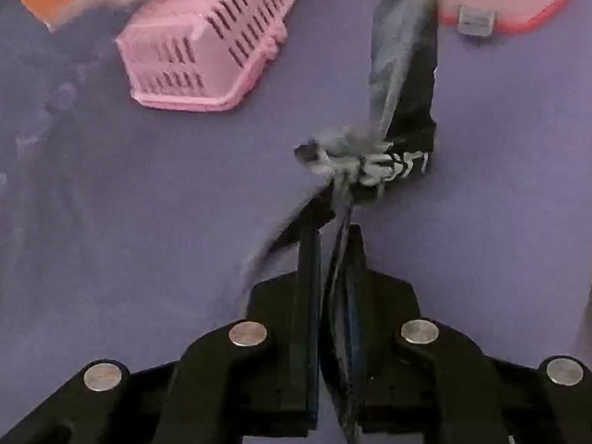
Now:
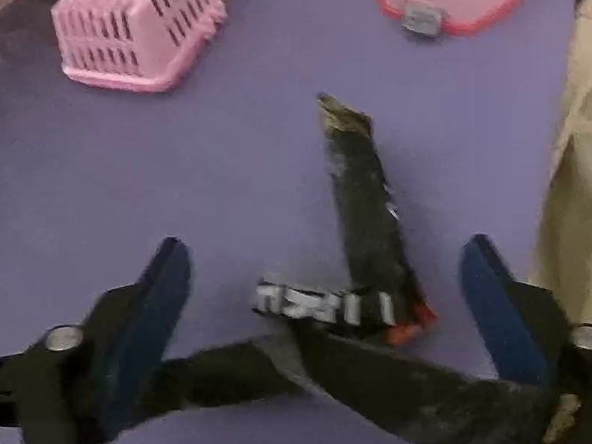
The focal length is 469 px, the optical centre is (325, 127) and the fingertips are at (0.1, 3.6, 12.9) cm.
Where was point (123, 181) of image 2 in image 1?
[193, 198]
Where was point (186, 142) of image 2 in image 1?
[252, 159]
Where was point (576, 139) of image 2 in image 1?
out of view
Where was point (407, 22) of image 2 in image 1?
[461, 26]
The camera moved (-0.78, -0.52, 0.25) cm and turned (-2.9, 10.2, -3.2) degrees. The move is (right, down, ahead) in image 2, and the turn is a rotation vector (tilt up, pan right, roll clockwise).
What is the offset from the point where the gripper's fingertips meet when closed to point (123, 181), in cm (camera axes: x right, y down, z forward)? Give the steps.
In image 1: (193, 198)
Lens distortion: too large to triangulate
Depth by eye ≈ 15.9 cm
Right of the camera ≈ -7.4 cm
Down from the camera ≈ 2.0 cm
From the fingertips = (right, down, depth) - fingertips = (-7.4, 2.0, 15.9) - (0.1, 3.6, 12.9) = (-7.5, -1.6, 3.0) cm
Would the fingertips close on that exact spot? no
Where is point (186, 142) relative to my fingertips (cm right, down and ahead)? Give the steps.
In image 1: (252, 159)
Lens distortion: too large to triangulate
Depth by eye ≈ 16.6 cm
Right of the camera ≈ -5.1 cm
Down from the camera ≈ 0.6 cm
From the fingertips = (right, down, depth) - fingertips = (-5.1, 0.6, 16.6) - (0.1, 3.6, 12.9) = (-5.2, -3.0, 3.7) cm
Would the fingertips close on that exact spot? no
